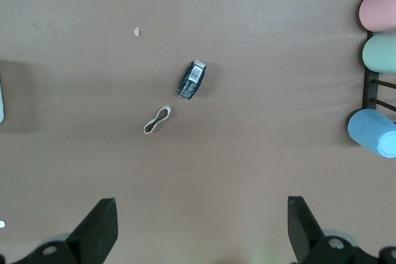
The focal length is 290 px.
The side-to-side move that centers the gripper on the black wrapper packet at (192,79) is 4.1 centimeters to the left.
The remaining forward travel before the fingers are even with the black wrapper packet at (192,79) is 40.1 centimeters.
